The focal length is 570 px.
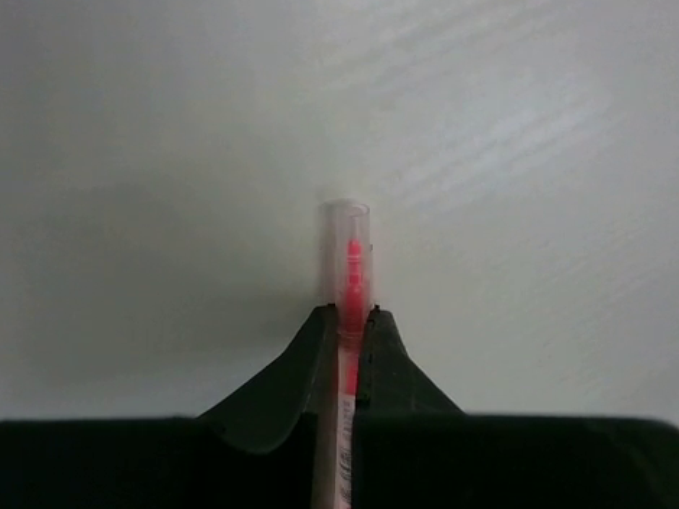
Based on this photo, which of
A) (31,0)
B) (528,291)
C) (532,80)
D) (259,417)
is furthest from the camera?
(528,291)

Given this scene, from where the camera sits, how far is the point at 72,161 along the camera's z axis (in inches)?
4.90

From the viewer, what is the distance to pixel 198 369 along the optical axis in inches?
6.09

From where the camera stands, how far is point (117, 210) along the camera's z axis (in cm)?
13.1

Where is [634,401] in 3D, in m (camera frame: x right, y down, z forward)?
(0.105, 0.052, 0.194)

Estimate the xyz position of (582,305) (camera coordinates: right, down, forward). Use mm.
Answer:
(75, 16, 169)

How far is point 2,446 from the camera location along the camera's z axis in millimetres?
34

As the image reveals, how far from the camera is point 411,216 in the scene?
145 millimetres

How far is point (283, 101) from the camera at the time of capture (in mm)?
126

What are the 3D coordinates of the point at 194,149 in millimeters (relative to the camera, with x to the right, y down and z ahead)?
(-32, -23, 128)

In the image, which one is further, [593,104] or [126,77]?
[593,104]

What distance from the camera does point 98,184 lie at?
128 mm

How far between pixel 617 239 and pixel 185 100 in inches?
4.84

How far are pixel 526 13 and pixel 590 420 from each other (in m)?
0.116

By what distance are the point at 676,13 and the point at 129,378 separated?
166 millimetres

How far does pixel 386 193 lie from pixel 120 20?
0.068m

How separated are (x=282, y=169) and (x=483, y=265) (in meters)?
0.062

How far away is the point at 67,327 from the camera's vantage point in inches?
5.61

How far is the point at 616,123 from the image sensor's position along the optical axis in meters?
0.142

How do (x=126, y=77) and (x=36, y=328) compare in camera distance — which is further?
(x=36, y=328)

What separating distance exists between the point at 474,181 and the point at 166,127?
0.075 meters

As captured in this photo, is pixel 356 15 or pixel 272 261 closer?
pixel 356 15

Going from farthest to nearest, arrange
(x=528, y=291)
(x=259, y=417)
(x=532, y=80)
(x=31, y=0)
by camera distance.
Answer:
(x=528, y=291) > (x=532, y=80) > (x=31, y=0) > (x=259, y=417)
